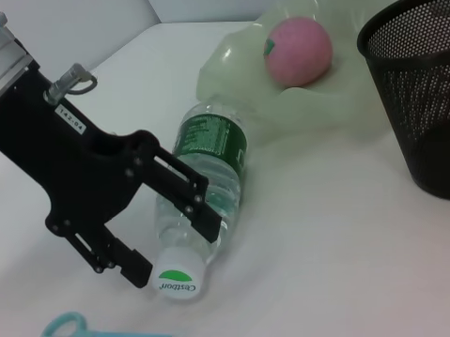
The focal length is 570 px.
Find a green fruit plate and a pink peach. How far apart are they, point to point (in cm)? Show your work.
Green fruit plate: at (313, 107), depth ≈ 43.7 cm
Pink peach: at (299, 51), depth ≈ 51.4 cm
Difference in the image plane ≈ 5.2 cm
Depth difference = 51.4 - 43.7 = 7.7 cm
Straight-line distance = sqrt(difference in the image plane^2 + depth difference^2) = sqrt(5.2^2 + 7.7^2) = 9.3 cm
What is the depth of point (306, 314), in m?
0.327
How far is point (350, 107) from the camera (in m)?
0.439
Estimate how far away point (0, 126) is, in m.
0.324
